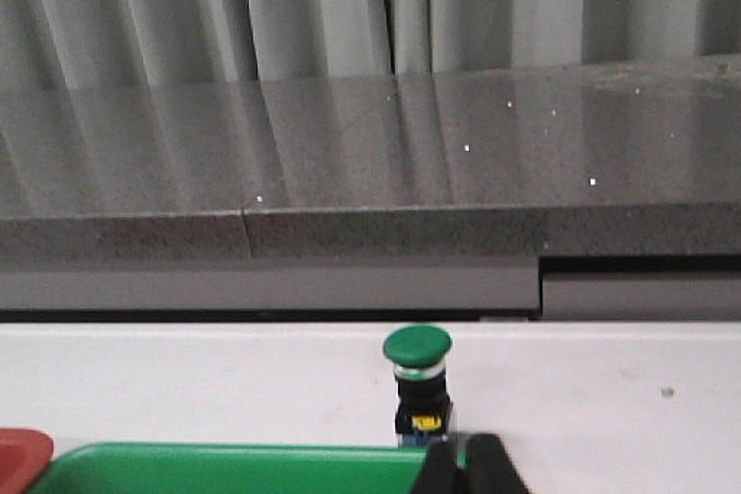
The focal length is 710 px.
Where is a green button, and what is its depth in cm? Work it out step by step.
Position in the image: (421, 344)
Edges: (384, 346), (450, 346)
Span in the image = 450 − 384 = 66 px
Physical span ≈ 3.7 cm
Depth = focal length × physical span ÷ span in the image = 710 × 3.7 ÷ 66 = 39.8 cm
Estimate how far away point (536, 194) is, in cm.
53.9
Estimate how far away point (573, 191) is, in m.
0.536
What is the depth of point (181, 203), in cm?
57.7
